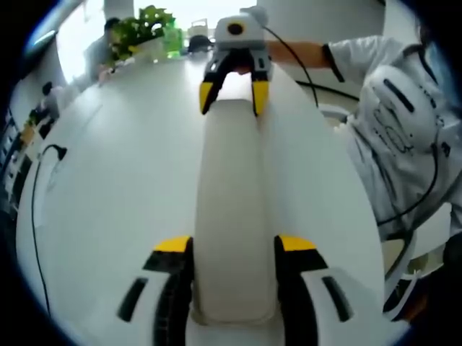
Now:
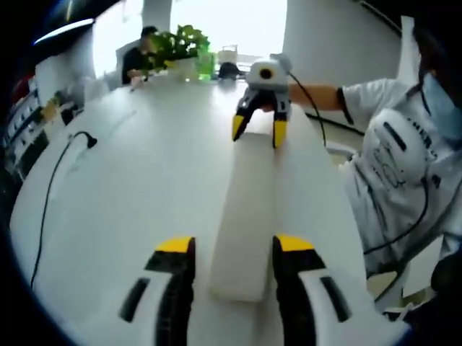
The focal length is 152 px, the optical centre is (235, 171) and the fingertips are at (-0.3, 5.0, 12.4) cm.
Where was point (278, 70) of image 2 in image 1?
[250, 23]
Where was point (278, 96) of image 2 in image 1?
[254, 53]
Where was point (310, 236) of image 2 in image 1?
[313, 220]
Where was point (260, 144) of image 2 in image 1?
[238, 111]
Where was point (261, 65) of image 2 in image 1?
[229, 21]
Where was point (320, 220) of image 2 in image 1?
[327, 197]
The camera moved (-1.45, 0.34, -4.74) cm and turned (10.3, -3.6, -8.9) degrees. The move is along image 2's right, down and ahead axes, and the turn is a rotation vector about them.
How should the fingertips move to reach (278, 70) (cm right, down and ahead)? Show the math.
In image 1: (250, 23)
Lens distortion: too large to triangulate
Depth ≈ 22.3 cm
Right of the camera ≈ 7.7 cm
Down from the camera ≈ -18.5 cm
From the fingertips = (right, down, depth) - fingertips = (7.7, -18.5, 22.3) - (-0.3, 5.0, 12.4) = (8.0, -23.5, 9.9) cm
Between the fingers? no
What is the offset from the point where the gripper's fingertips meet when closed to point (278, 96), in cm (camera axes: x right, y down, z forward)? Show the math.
In image 1: (254, 53)
Lens distortion: too large to triangulate
Depth ≈ 25.9 cm
Right of the camera ≈ 8.2 cm
Down from the camera ≈ -14.6 cm
From the fingertips = (right, down, depth) - fingertips = (8.2, -14.6, 25.9) - (-0.3, 5.0, 12.4) = (8.5, -19.6, 13.5) cm
Between the fingers? no
